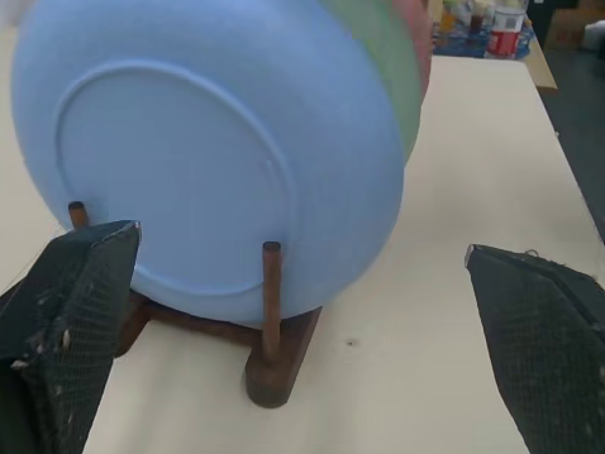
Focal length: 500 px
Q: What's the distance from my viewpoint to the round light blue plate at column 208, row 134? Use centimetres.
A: 16.8cm
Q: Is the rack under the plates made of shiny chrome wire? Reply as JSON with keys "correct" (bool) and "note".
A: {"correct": false, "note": "The rack is dark brown and looks wooden, not chrome wire."}
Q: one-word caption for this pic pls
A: Plates
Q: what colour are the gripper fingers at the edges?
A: black or dark grey
